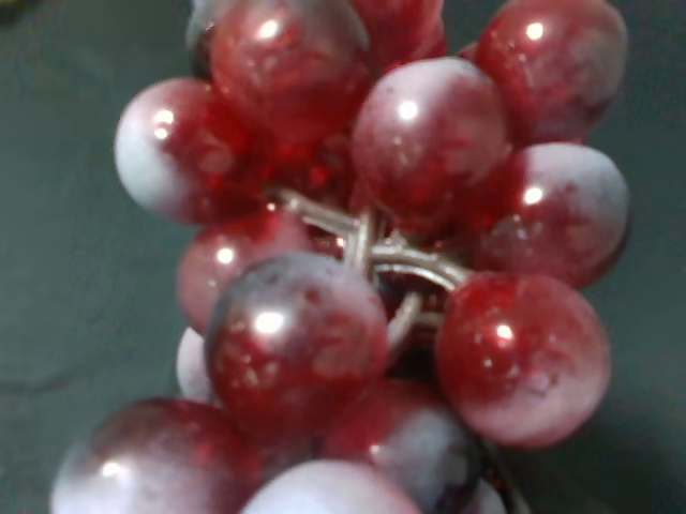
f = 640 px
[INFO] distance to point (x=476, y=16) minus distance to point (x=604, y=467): 98 mm
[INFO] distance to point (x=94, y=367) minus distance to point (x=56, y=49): -81 mm
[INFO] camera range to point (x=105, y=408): 243 mm
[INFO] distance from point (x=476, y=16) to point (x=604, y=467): 217 mm
